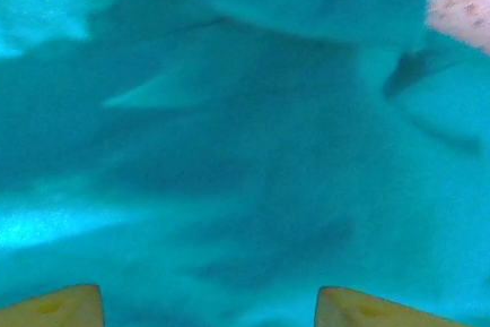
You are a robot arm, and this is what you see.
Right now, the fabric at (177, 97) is 6.5 cm from the gripper tips.
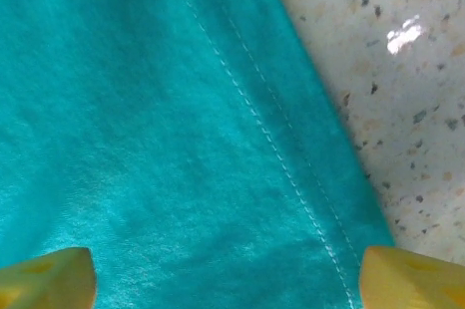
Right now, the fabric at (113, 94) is 5.0 cm from the gripper tips.
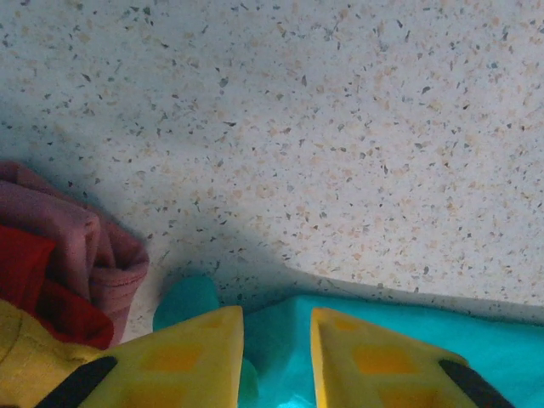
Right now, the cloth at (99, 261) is 7.7 cm from the gripper tips.
